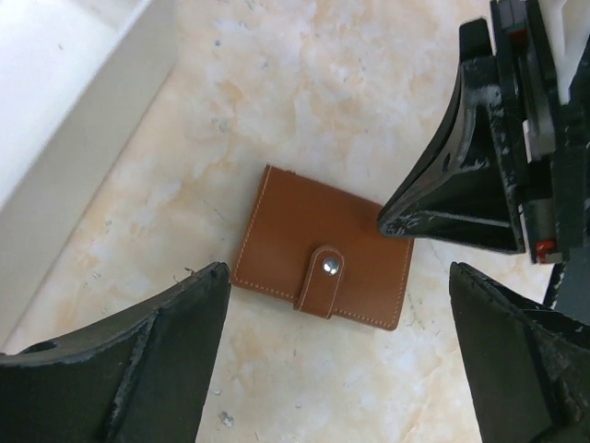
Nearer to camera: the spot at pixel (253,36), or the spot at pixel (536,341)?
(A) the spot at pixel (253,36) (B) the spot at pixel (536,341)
(B)
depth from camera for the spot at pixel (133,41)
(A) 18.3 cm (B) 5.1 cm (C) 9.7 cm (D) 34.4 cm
(A)
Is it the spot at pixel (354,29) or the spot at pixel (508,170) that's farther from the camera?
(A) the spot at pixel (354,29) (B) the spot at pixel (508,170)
(A)
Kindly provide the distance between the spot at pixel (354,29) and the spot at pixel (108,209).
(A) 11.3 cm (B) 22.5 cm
(B)
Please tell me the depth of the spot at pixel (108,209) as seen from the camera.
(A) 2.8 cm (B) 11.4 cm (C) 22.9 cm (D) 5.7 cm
(C)
